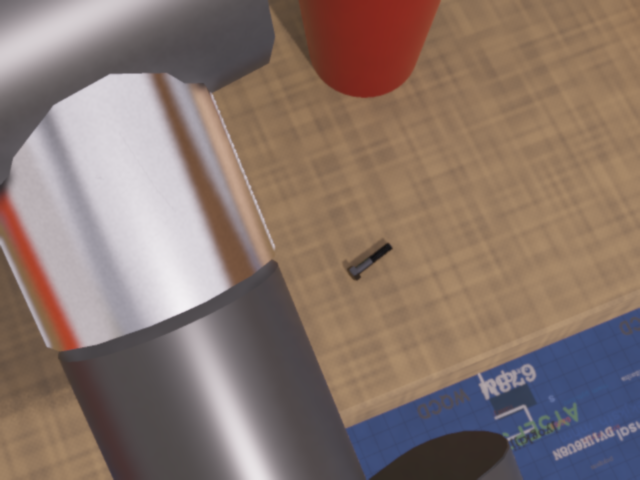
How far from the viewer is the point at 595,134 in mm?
525

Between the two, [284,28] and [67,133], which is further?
[284,28]

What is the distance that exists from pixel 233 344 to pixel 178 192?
0.108 feet

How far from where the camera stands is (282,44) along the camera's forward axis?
1.776 ft

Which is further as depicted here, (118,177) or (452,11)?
(452,11)

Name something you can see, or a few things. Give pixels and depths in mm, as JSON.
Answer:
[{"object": "bolt", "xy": [368, 262], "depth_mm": 495}]

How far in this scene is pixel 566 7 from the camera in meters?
0.551

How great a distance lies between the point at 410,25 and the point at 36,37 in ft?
0.921

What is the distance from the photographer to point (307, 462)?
23.8 cm

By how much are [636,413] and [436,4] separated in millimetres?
878

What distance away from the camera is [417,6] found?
45.4 centimetres

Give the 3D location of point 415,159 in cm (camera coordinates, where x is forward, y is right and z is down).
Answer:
(51.9, 4.4, -3.7)

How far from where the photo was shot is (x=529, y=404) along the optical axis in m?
1.247

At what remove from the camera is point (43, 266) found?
0.744 ft

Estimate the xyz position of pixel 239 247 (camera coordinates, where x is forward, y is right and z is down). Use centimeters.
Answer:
(23.2, -1.7, 0.2)

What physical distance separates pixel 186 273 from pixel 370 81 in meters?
0.303

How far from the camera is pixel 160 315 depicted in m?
0.224

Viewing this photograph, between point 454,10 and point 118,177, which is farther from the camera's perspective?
point 454,10
